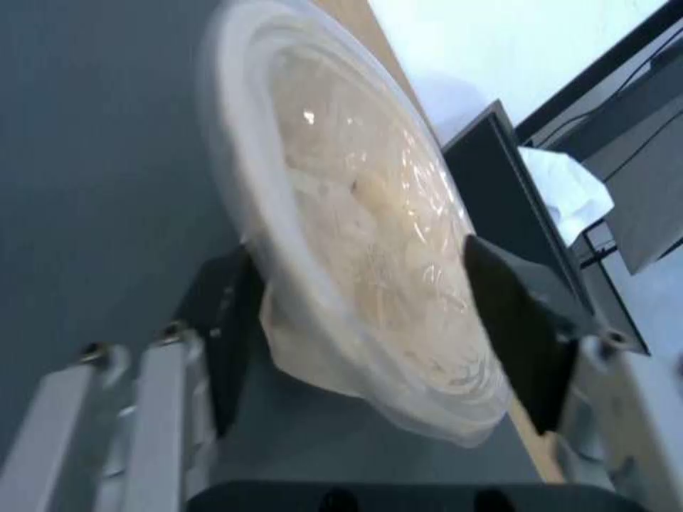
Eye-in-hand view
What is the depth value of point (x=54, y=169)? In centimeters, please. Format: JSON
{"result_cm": 12.1}
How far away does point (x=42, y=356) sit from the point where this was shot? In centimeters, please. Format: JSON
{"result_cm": 10.1}
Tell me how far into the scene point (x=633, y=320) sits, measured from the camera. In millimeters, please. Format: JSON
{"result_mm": 2144}
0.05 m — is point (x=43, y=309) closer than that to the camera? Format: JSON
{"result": false}
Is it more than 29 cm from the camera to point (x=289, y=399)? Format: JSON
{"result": false}
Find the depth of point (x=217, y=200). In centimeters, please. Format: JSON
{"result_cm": 16.9}
